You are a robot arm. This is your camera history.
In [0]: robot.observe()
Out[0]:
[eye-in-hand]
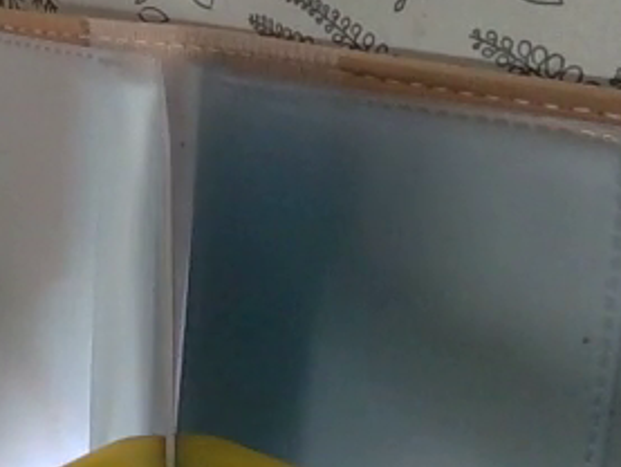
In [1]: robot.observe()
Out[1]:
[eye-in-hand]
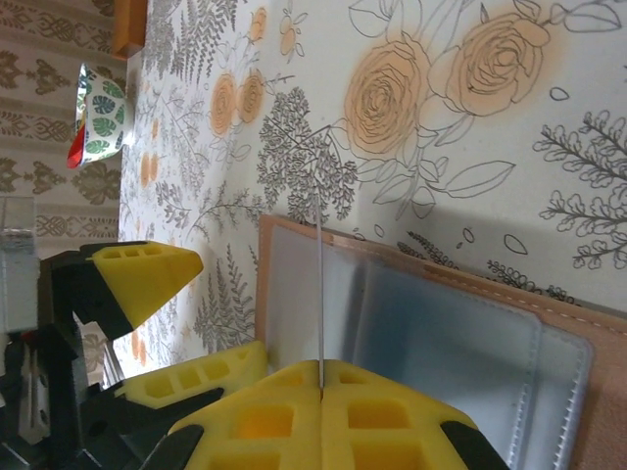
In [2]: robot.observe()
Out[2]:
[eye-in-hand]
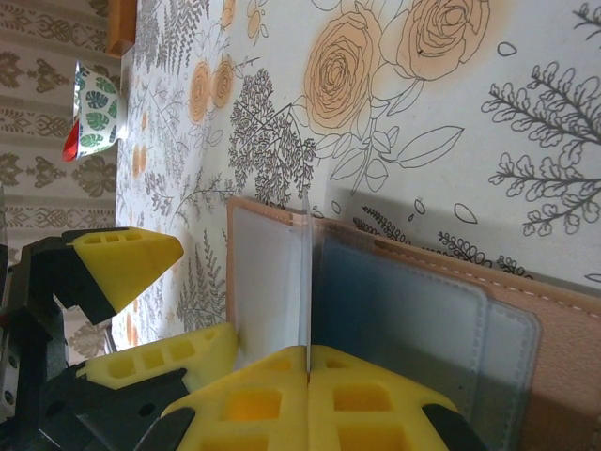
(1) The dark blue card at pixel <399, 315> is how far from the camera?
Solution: About 0.097 metres
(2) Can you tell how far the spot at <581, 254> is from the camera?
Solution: About 0.067 metres
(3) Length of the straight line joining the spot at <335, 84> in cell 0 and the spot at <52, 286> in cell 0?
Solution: About 0.071 metres
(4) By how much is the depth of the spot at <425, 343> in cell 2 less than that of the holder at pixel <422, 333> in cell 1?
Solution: 0.025 metres
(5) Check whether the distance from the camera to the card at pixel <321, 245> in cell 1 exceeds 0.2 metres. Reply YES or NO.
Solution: NO
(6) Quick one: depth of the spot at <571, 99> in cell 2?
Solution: About 0.069 metres
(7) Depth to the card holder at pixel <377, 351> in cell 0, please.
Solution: About 0.117 metres
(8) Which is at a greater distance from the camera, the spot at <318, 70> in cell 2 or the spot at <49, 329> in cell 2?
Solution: The spot at <49, 329> in cell 2
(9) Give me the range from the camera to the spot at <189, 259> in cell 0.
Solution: About 0.133 metres
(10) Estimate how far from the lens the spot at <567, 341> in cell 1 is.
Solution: About 0.086 metres
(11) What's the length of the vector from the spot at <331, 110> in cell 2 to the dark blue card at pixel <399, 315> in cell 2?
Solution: About 0.073 metres
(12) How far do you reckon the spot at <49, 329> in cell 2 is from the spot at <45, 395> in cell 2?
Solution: About 0.061 metres
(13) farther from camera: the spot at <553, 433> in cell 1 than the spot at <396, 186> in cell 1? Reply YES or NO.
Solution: NO
